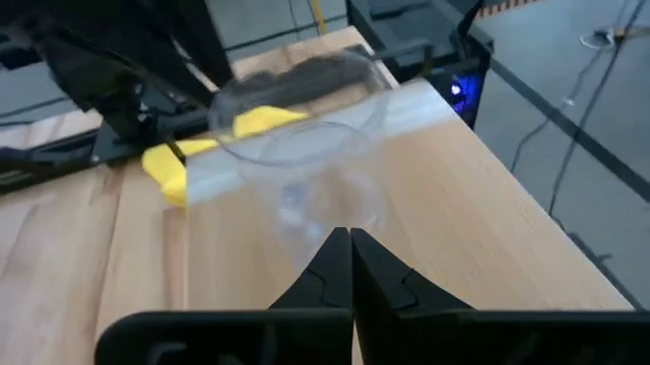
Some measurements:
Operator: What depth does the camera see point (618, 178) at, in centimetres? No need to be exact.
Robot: 129 centimetres, roughly.
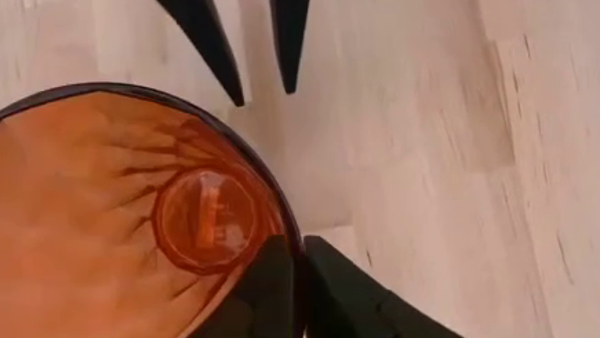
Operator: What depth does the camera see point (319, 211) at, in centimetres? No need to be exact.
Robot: 25 centimetres, roughly.
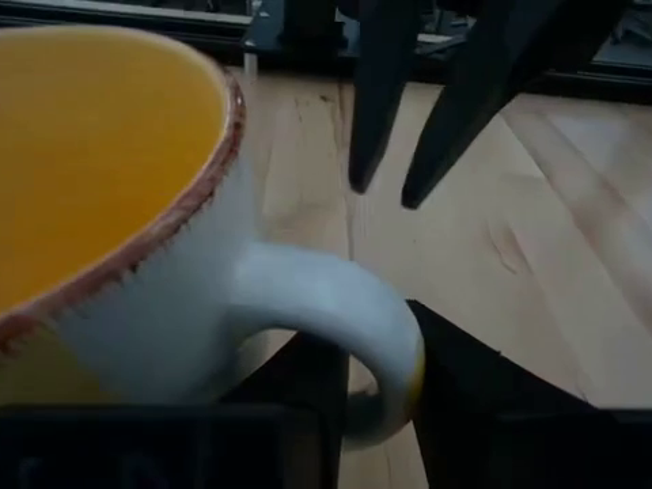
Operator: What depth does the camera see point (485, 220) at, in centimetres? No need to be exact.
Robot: 25 centimetres, roughly.
